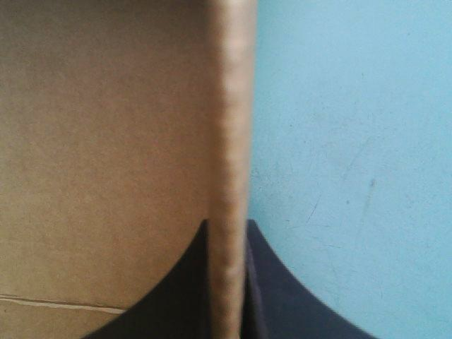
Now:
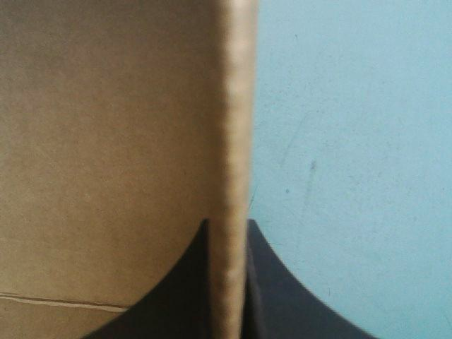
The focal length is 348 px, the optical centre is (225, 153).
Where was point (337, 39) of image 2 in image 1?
[399, 80]
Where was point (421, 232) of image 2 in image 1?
out of view
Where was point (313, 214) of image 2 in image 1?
[370, 224]
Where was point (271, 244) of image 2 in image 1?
[330, 246]
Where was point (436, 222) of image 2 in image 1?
out of view
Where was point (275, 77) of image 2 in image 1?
[342, 106]
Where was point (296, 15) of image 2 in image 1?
[364, 58]
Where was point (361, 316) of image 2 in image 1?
[411, 321]
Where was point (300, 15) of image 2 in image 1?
[367, 59]
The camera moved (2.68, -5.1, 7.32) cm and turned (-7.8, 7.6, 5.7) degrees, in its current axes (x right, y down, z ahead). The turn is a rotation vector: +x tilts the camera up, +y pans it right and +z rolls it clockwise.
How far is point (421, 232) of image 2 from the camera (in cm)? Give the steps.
In image 1: out of view, so can't triangulate
Depth ≈ 35.2 cm
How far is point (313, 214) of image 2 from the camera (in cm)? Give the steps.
In image 1: (370, 224)
Lens distortion: small
Corrected for the turn = (370, 224) rotated by (7.8, -7.6, -5.7) degrees = (320, 162)
Parallax in y = 162 - 214 = -52 px
Pixels from centre = 162 - 153 = 9 px
Depth = (focal length × move down - pixels from centre × move ahead) / parallax = (348 × (-5.1) - 9 × 7.32) / (-52) = (-1774.8 - 65.88) / (-52) = -1840.68 / (-52) = 35.4 cm
